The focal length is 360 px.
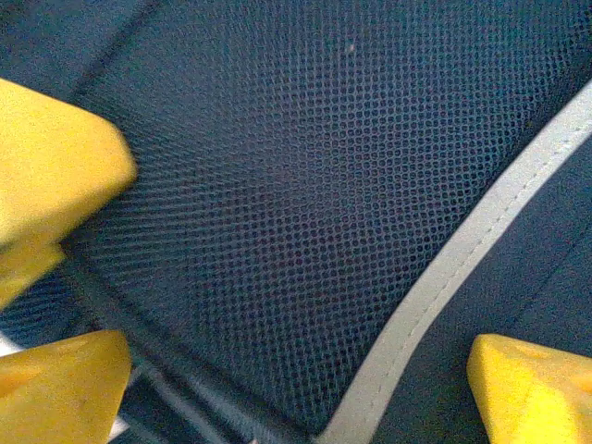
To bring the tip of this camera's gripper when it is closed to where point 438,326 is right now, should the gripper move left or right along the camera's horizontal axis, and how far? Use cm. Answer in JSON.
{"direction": "right", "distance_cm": 3.7}

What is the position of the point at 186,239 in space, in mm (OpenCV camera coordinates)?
(-29, 5, 98)

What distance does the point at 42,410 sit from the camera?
0.064m

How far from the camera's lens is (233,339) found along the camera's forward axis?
0.096m

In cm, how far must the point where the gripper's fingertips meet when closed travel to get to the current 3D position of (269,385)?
1.2

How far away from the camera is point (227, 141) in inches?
4.06

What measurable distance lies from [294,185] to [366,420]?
2.51 inches

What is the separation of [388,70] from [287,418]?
0.102 metres

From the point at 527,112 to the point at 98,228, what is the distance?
0.417 ft

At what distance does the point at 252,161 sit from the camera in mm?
102

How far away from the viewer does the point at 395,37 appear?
11.2 cm

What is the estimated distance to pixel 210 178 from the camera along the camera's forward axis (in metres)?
0.101

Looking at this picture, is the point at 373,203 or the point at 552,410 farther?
the point at 373,203

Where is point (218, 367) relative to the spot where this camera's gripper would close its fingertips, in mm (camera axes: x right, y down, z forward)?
(-21, 4, 1)

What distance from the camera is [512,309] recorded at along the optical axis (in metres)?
0.101

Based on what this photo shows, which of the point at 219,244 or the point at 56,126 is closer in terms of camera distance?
the point at 56,126

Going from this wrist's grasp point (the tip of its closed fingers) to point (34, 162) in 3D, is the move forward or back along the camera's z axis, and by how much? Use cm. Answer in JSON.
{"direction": "back", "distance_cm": 2.8}

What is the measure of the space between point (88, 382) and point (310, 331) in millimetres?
53

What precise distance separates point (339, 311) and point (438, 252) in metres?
0.032

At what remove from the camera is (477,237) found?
0.323 ft

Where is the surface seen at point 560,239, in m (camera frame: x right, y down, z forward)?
(0.077, 0.005, 0.104)

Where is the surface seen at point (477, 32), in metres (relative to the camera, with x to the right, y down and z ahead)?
(0.057, -0.059, 0.113)

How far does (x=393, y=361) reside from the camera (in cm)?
9.2
